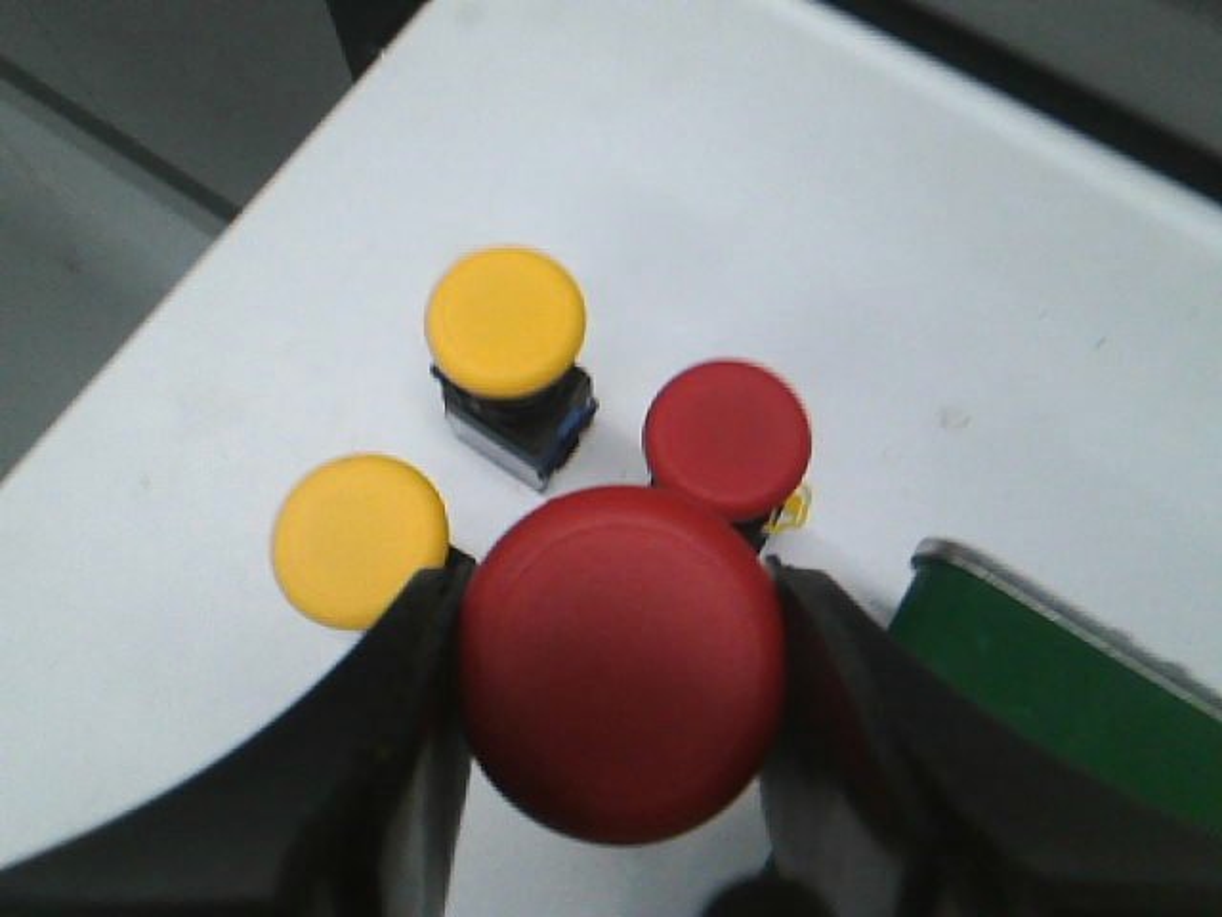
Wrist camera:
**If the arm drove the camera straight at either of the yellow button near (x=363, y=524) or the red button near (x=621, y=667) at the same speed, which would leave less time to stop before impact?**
the red button

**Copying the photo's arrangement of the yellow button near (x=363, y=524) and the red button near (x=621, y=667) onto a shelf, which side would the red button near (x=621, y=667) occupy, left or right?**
right

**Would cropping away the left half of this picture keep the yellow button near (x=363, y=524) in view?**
no

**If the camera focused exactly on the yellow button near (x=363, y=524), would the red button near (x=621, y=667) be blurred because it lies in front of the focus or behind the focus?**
in front of the focus

